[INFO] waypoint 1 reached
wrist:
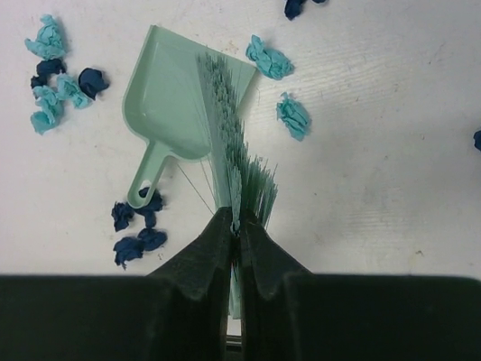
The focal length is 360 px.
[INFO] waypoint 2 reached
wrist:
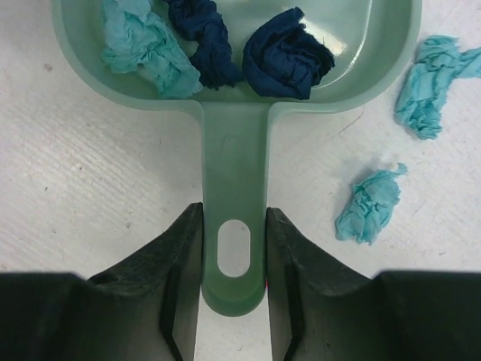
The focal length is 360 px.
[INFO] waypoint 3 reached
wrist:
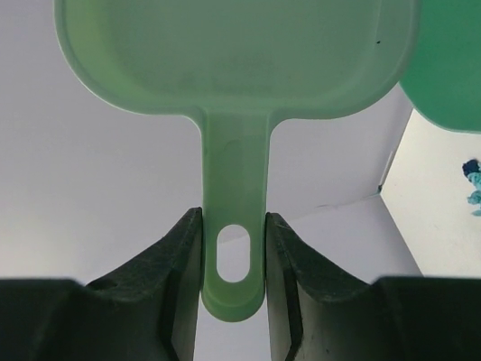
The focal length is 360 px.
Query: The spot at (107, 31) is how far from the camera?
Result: 139 millimeters
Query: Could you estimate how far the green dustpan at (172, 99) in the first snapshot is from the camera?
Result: 428 millimeters
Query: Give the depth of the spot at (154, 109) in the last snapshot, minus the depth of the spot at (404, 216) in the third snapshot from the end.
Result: -220 millimeters
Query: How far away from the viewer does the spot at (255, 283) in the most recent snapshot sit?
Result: 137 millimeters
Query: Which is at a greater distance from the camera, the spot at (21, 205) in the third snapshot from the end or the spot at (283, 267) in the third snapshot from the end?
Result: The spot at (21, 205) in the third snapshot from the end
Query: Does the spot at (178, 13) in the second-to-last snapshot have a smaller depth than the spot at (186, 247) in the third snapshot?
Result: Nope
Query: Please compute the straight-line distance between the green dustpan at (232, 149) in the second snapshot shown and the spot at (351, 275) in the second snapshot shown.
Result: 71 millimeters
